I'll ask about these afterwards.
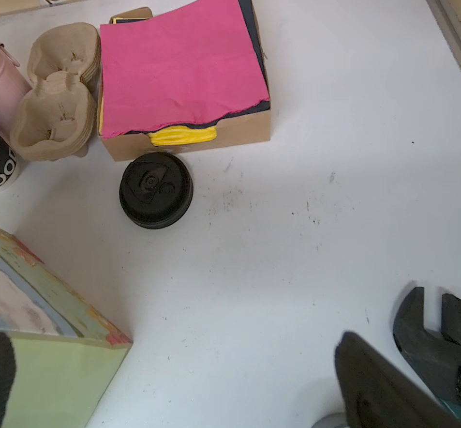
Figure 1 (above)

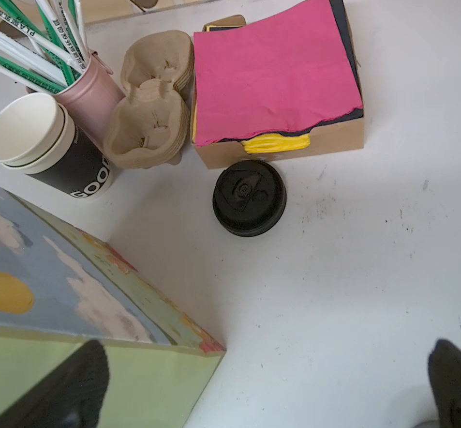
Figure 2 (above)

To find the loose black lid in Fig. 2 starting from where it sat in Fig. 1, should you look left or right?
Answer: Right.
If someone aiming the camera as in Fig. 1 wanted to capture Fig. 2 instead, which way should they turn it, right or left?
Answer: Left.
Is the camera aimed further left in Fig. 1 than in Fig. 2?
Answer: No.
